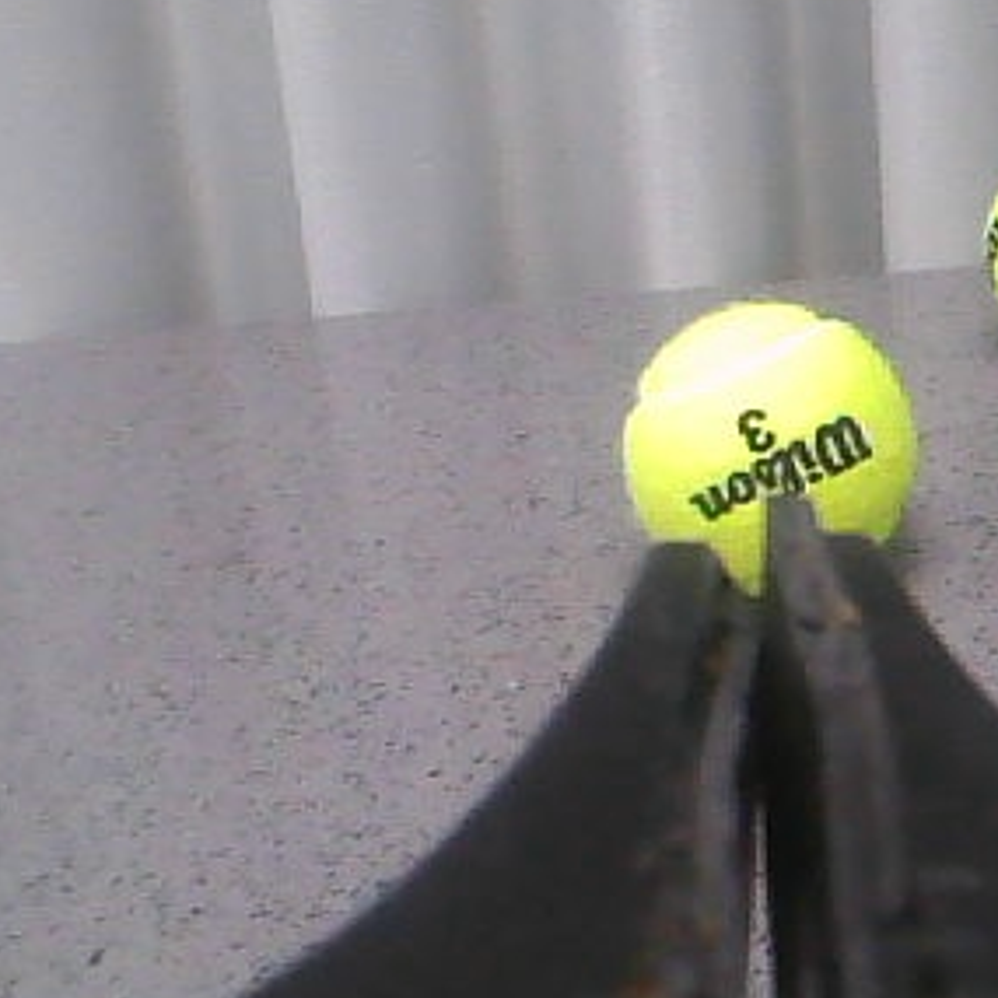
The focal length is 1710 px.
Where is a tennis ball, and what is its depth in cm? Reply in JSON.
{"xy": [768, 397], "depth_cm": 37.4}
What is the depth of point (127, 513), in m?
0.492
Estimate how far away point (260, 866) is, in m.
0.312
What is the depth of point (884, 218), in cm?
67.5
